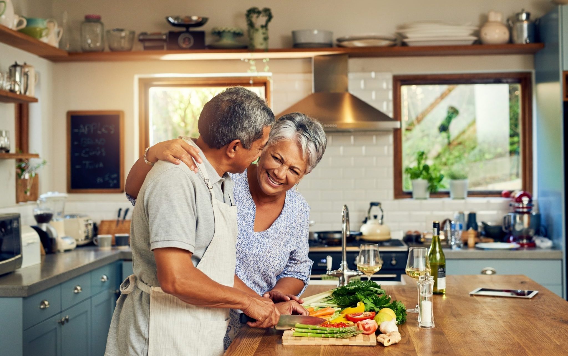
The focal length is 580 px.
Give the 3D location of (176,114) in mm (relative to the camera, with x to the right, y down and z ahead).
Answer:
(-916, -539, 4930)

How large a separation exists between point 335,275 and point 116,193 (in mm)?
2813

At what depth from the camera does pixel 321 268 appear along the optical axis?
413cm

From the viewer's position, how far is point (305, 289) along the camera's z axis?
8.30 feet

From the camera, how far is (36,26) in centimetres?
392

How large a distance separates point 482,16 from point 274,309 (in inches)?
148

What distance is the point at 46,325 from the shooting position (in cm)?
305

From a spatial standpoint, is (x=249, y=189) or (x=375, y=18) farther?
(x=375, y=18)

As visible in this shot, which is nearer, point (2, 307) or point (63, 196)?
point (2, 307)

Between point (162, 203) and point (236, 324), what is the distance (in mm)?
748

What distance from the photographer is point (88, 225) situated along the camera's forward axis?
440cm

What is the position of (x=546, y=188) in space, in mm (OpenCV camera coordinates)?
(2027, 79, 4469)

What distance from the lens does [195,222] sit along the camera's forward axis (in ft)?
5.18

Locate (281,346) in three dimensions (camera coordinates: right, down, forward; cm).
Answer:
(-1, 50, 171)

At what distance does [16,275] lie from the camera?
3078 mm

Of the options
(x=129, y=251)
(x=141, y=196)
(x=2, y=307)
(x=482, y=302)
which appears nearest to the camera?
(x=141, y=196)

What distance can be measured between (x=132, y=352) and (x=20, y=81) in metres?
2.65

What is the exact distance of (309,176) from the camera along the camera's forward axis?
187 inches

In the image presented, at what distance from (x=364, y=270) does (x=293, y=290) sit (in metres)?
0.28

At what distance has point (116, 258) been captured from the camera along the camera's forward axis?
13.2ft

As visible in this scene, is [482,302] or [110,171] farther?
[110,171]

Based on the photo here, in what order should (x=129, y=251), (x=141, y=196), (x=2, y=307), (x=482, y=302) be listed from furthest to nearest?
(x=129, y=251) > (x=2, y=307) > (x=482, y=302) > (x=141, y=196)

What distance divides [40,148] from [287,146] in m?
3.13
